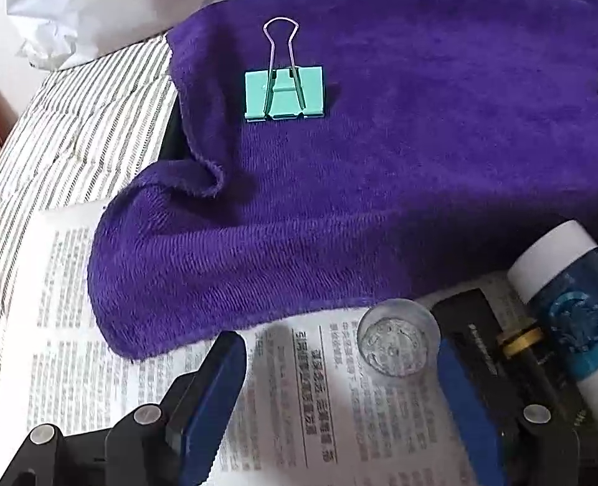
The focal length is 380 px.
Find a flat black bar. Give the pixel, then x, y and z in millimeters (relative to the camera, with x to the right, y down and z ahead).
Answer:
[491,344], at (64, 35, 113)

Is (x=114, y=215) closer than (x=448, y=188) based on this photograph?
Yes

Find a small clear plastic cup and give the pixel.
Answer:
(398,344)

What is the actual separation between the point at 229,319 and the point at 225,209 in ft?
0.158

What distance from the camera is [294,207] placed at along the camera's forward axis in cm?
16.3

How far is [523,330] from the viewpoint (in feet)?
0.356

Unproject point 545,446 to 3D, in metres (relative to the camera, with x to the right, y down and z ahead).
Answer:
(0.048, 0.041, 0.056)

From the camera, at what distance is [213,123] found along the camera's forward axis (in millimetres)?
176

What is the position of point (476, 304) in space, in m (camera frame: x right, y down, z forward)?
(0.062, 0.022, 0.123)

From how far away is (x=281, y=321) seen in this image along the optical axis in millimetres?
140

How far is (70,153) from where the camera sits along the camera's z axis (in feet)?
0.729

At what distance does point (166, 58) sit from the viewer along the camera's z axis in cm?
26.6

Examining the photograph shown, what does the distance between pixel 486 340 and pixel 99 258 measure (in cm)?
14.0

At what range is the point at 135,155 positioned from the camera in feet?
0.678

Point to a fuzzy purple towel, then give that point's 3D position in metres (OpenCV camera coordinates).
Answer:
(441, 157), at (0.066, -0.040, 0.167)

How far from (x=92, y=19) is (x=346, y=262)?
300mm

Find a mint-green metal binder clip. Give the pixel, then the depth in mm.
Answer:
(284, 93), 188 mm

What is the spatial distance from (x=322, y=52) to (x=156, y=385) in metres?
0.213

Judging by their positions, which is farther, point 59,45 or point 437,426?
point 59,45

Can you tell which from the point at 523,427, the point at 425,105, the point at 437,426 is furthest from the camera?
the point at 425,105

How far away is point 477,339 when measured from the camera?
0.115 meters
